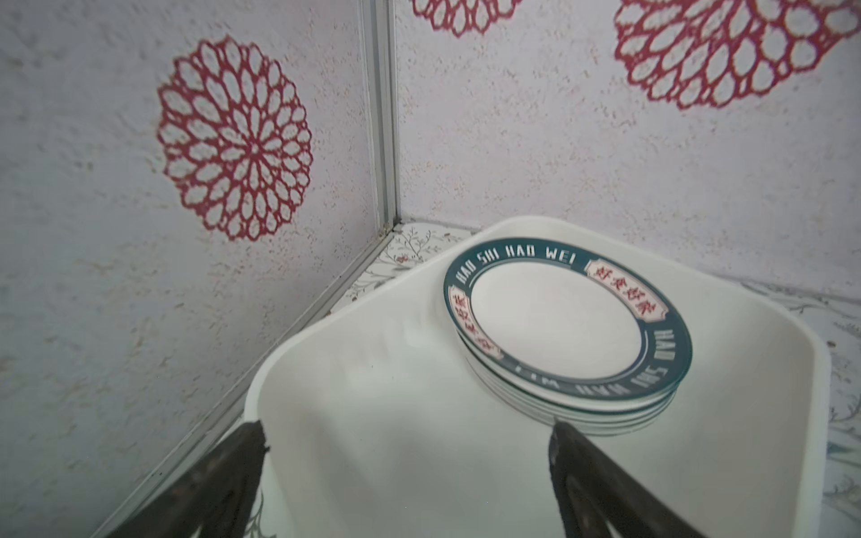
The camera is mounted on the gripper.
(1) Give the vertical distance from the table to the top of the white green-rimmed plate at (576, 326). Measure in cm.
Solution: 6.3
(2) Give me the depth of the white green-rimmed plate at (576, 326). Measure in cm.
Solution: 25.2
